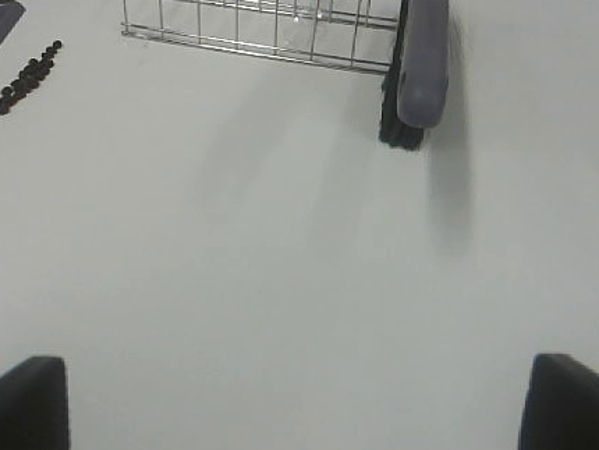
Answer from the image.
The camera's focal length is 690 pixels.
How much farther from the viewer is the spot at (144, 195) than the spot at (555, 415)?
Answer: 0.398 meters
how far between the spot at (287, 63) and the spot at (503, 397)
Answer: 0.366 meters
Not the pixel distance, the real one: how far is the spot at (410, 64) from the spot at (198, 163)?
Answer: 0.185 meters
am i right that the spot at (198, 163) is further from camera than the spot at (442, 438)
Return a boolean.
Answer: true
